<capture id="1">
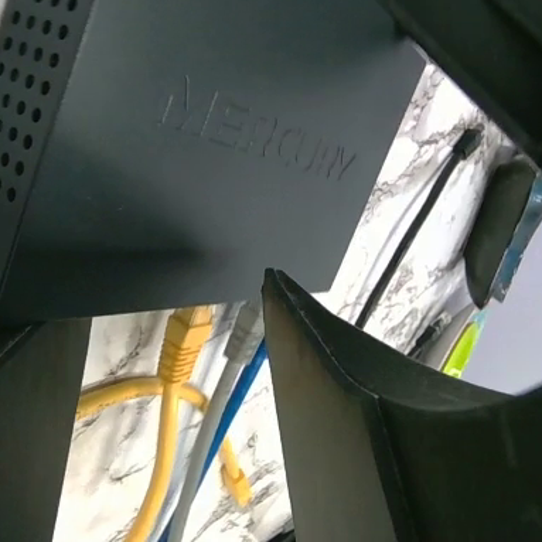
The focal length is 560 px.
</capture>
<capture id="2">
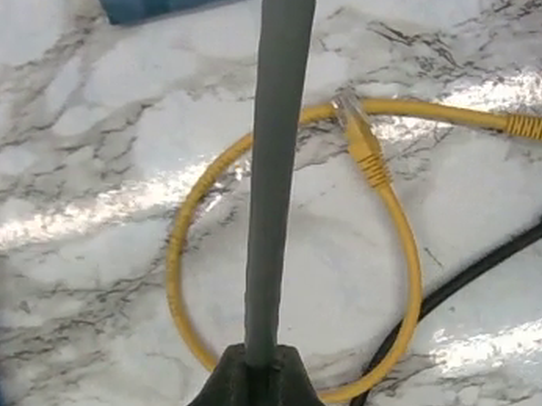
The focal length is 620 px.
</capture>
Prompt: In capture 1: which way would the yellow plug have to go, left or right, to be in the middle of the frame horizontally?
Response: Right.

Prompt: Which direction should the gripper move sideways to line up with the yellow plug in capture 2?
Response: Right.

